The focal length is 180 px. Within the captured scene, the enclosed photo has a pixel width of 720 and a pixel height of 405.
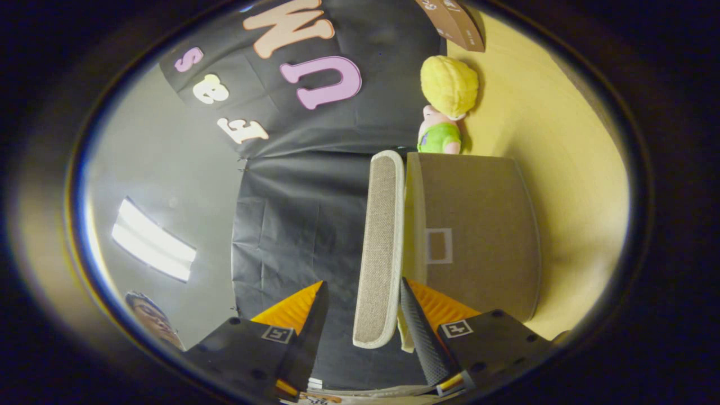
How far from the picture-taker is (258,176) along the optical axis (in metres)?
1.085

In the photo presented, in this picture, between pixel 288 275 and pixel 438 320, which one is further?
pixel 288 275

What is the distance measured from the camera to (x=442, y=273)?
138 mm

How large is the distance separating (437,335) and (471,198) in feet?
0.474

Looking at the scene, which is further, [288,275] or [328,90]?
[288,275]

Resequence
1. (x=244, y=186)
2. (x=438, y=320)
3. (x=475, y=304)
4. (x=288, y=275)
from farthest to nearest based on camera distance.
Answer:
(x=244, y=186) → (x=288, y=275) → (x=475, y=304) → (x=438, y=320)

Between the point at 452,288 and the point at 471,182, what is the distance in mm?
120

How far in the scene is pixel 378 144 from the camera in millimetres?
821

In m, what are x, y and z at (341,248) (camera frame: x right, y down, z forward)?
(-0.113, 0.210, 0.857)

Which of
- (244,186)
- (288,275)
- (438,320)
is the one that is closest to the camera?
(438,320)

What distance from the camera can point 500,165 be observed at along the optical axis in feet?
0.560

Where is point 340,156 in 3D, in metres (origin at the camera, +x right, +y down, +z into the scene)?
(-0.136, -0.329, 0.941)

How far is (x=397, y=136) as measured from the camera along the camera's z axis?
0.750 meters

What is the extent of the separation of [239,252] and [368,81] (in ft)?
4.167

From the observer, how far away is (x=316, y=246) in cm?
88.8

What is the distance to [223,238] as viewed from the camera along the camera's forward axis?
99.0 centimetres

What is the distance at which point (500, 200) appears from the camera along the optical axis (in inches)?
6.06

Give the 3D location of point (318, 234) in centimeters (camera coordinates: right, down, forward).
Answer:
(-23.8, 14.1, 90.1)

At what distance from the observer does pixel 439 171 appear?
177 mm

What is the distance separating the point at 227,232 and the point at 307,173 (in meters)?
0.763

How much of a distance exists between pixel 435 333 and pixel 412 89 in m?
0.727

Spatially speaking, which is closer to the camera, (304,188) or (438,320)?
(438,320)

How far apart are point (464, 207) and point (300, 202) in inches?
36.31
